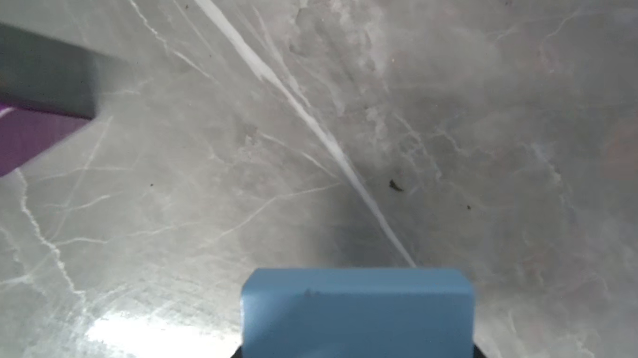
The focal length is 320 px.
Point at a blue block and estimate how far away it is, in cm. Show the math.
Location: (344, 332)
Edges: (242, 334), (472, 332)
Size in the image = sqrt((472 - 242)^2 + (334 - 332)^2) = 230 px
Actual size ≈ 5.8 cm
Depth = focal length * actual size / size in the image = 320 * 5.8 / 230 = 8.1 cm
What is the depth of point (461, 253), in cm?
12.9
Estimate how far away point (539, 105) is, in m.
0.126
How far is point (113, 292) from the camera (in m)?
0.125
